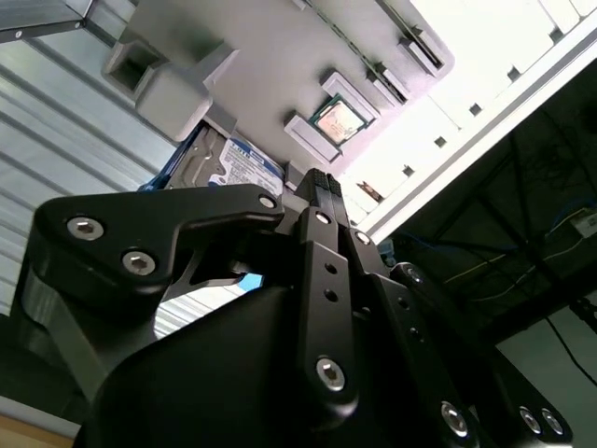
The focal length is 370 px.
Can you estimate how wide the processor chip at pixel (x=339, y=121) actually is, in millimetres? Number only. 35
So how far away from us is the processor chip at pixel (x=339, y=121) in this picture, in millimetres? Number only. 321
